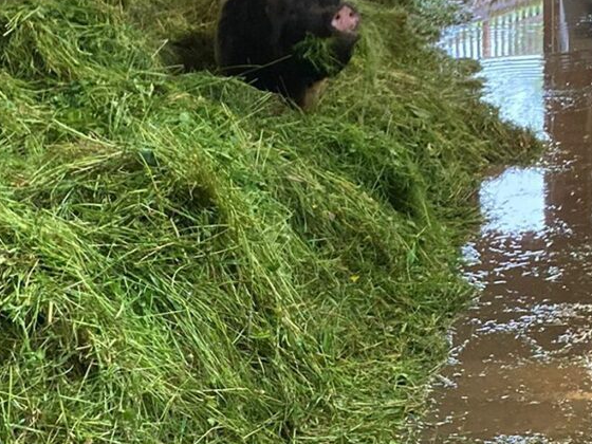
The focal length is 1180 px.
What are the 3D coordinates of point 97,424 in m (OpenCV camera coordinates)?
(-0.57, 0.58, 3.36)

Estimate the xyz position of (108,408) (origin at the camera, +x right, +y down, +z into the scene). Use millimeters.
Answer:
(-552, 548, 3428)

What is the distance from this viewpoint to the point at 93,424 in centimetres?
336

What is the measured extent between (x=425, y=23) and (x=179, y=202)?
7.01 m

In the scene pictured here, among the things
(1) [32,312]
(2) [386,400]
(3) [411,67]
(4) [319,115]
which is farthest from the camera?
(3) [411,67]

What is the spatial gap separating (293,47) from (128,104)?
6.51 feet

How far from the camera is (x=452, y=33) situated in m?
11.0

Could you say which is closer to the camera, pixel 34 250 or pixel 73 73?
pixel 34 250

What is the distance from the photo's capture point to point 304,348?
4.19 meters

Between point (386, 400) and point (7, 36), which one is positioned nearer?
point (386, 400)

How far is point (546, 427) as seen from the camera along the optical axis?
4053 mm

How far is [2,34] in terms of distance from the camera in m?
5.51

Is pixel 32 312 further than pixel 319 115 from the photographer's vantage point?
No

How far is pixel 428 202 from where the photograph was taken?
6019 mm

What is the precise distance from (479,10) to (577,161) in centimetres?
548

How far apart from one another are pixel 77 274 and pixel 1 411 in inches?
22.5

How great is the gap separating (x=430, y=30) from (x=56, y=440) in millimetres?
7980

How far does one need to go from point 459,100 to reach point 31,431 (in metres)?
5.16

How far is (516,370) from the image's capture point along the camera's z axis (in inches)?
177

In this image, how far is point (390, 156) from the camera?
593 centimetres

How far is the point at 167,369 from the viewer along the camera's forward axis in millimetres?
3713

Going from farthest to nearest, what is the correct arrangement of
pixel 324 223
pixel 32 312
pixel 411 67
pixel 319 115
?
1. pixel 411 67
2. pixel 319 115
3. pixel 324 223
4. pixel 32 312

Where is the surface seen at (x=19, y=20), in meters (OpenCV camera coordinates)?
(-1.29, -0.94, 5.54)
